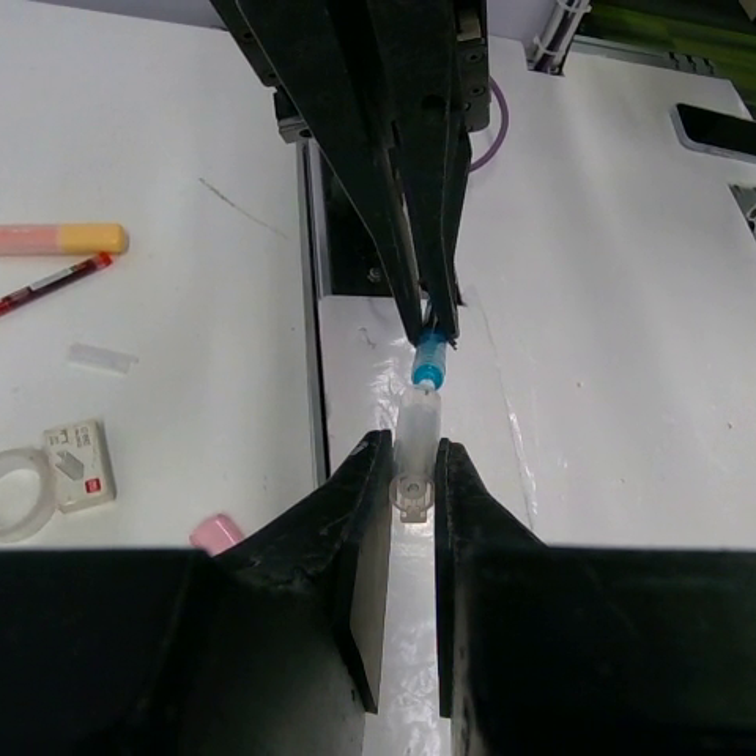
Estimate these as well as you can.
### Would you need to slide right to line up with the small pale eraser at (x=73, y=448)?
No.

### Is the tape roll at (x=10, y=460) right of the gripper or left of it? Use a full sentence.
The lateral correction needed for the tape roll at (x=10, y=460) is to the left.

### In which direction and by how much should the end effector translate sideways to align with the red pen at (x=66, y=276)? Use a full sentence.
The lateral move that lines the hand up with the red pen at (x=66, y=276) is 27.2 cm to the left.

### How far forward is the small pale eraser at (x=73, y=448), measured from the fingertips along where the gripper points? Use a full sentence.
The fingertips would come level with the small pale eraser at (x=73, y=448) after a forward move of 13.3 cm.

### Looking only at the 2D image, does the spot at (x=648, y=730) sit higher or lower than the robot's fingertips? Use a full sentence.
The spot at (x=648, y=730) is lower in the 2D image.

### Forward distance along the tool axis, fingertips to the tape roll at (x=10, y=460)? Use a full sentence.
The remaining forward travel before the fingers are even with the tape roll at (x=10, y=460) is 11.8 cm.

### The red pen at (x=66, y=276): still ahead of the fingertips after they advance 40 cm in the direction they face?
No.

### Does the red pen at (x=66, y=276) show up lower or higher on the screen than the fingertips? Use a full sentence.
The red pen at (x=66, y=276) is higher in the photo.

